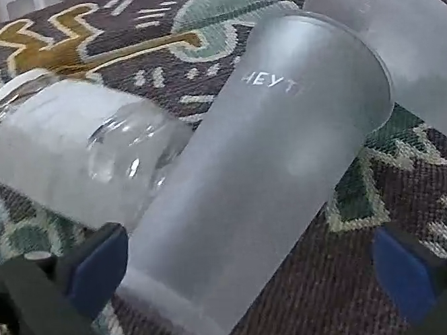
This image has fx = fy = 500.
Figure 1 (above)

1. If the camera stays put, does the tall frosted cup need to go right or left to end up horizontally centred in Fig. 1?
Left
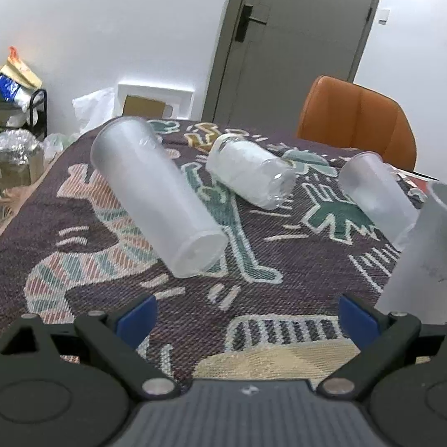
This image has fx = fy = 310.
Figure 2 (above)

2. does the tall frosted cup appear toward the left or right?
Left
